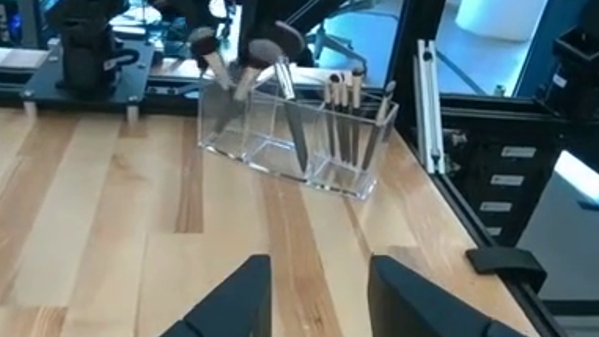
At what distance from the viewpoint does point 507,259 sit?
41.4cm

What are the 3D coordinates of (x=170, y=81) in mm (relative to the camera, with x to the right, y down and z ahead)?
(-158, -106, 621)

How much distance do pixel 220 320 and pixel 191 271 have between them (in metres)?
0.304

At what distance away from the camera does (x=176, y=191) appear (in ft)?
1.486

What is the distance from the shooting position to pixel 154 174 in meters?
0.475

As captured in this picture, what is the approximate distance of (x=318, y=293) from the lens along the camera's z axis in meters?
0.363

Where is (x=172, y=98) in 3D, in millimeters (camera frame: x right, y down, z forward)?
(-147, -80, 584)

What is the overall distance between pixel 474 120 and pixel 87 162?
455 mm

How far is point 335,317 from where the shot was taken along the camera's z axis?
0.345m

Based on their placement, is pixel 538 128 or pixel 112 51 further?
pixel 538 128

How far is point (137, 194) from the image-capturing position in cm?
44.2

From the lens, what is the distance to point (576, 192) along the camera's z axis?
240.6 centimetres

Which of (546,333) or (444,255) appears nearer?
(546,333)

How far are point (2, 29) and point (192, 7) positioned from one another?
7.468 ft

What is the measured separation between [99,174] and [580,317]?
1.689 meters

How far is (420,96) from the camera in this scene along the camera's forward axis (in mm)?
577

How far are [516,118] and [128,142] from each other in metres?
0.469

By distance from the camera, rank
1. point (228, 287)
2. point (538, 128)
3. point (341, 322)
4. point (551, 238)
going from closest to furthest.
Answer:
point (228, 287)
point (341, 322)
point (538, 128)
point (551, 238)

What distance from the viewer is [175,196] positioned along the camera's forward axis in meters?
0.447

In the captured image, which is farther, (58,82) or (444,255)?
(58,82)

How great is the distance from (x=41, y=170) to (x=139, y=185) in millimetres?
90

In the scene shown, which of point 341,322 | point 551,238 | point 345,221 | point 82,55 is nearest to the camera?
point 341,322

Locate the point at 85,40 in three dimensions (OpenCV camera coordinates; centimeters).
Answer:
(-22.4, -13.4, 52.9)
